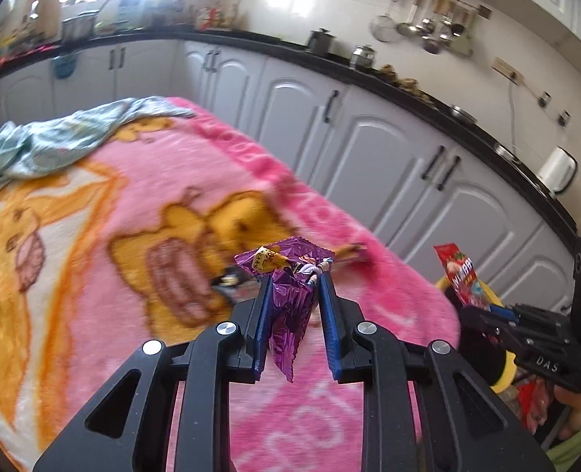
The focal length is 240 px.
In this image, the depth of the spot at pixel column 121, row 297 is roughly 174 millimeters.
In this image, the depth of the spot at pixel column 234, row 54 is roughly 907 millimeters.
In this image, the depth of the spot at pixel column 476, row 259 is roughly 651 millimeters.
In this image, the depth of the spot at pixel column 359, row 125 is roughly 736 millimeters.
